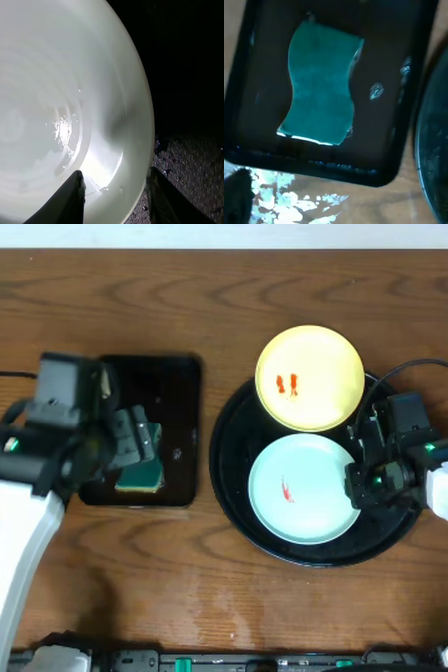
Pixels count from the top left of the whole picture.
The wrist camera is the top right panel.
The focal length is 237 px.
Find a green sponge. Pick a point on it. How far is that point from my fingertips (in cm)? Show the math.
Where the fingertips would meet: at (343, 183), depth ≈ 9.5 cm
Green sponge: at (320, 85), depth ≈ 24.8 cm
Forward = object depth - fingertip depth = 24.8 - 9.5 = 15.3 cm
Right of the fingertips ≈ -2.6 cm
Down from the fingertips ≈ -4.8 cm
Distance = sqrt(forward^2 + right^2 + down^2) = sqrt(15.3^2 + (-2.6)^2 + (-4.8)^2) = 16.2 cm
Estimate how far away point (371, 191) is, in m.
0.291
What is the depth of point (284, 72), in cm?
25.7
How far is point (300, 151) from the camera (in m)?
0.266
